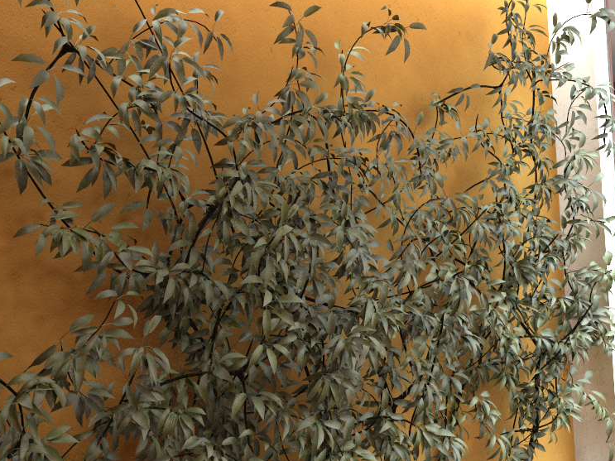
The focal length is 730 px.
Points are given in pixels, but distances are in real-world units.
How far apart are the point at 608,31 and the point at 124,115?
7.22 ft

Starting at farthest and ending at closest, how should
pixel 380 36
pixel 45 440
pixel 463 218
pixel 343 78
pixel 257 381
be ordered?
1. pixel 463 218
2. pixel 380 36
3. pixel 343 78
4. pixel 257 381
5. pixel 45 440

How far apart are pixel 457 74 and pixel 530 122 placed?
1.33ft

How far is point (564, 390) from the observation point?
3.17 meters

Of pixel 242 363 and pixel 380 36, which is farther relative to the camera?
pixel 380 36

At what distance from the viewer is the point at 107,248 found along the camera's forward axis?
210 cm

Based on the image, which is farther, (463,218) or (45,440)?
(463,218)

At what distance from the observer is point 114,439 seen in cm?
192

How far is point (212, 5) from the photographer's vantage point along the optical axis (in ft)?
8.58

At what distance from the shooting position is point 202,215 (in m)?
2.55

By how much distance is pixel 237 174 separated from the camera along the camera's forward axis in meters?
2.27

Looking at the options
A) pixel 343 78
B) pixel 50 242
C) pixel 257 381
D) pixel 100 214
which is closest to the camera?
pixel 100 214

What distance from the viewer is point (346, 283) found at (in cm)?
288

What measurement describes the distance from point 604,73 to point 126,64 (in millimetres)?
2365

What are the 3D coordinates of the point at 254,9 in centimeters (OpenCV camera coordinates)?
(-19, -81, 271)

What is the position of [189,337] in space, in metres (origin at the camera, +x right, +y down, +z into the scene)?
(-0.37, 0.33, 2.31)

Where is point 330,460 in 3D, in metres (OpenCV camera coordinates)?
(0.08, 0.84, 2.65)

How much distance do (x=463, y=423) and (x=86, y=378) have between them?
5.57 feet

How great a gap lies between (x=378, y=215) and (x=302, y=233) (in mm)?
747

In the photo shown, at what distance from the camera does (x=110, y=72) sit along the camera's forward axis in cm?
222

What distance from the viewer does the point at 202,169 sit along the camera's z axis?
2.56m

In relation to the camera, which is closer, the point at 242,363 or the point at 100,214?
the point at 100,214

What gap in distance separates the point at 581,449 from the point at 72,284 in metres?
2.65
